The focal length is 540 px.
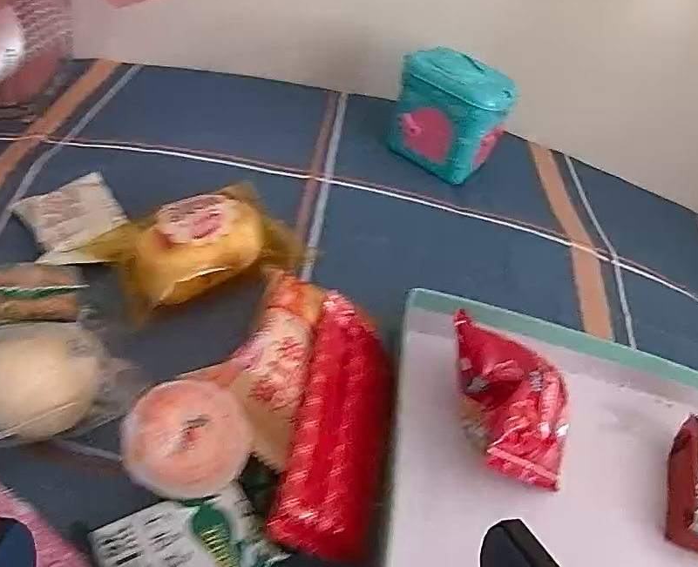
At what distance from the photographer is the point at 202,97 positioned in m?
0.431

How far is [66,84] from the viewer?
1.386 feet

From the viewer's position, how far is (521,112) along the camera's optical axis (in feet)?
1.629

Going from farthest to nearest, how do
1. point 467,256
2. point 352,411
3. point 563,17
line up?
point 563,17 > point 467,256 > point 352,411

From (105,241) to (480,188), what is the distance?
287 mm

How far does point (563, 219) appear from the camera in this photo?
41.8cm

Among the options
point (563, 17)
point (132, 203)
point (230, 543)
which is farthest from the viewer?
point (563, 17)

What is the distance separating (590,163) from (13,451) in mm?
560

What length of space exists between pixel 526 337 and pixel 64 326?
239mm

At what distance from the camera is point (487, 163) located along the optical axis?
0.457m

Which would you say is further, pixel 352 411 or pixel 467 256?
pixel 467 256

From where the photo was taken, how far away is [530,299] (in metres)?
0.338

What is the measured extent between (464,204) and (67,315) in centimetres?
28.9

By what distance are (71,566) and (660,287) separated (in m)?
0.447

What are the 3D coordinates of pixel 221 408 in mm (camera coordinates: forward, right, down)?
(199, -49, 48)

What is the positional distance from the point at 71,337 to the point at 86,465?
0.058 meters

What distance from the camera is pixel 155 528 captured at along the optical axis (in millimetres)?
171

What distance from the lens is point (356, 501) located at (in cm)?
20.4

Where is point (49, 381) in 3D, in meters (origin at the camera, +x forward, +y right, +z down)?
(0.185, -0.118, 0.036)

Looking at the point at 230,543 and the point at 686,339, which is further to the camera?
the point at 686,339

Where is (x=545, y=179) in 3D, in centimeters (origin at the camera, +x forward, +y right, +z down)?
(46.4, 18.1, -9.9)

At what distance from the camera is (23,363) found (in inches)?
7.17

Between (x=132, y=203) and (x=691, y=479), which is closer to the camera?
(x=691, y=479)
